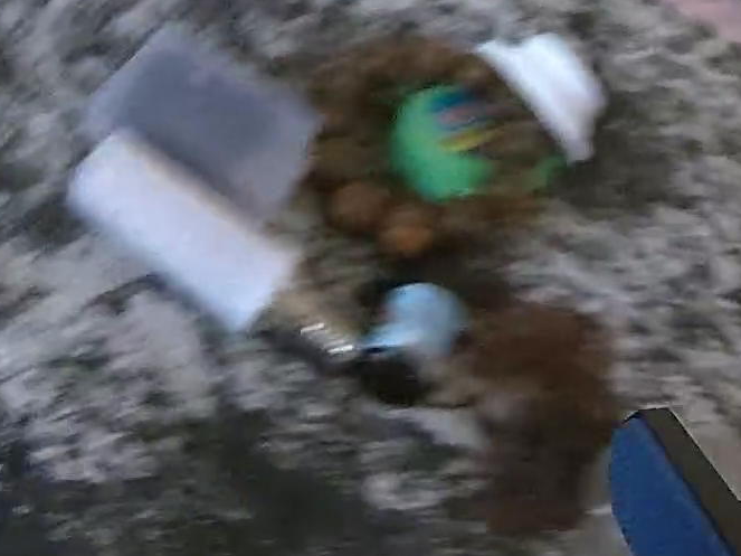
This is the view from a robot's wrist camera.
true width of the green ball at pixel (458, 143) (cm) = 4.2
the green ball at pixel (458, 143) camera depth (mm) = 284
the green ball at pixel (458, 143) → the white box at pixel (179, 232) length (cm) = 11.6
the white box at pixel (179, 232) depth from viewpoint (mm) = 230
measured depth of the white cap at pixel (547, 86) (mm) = 298
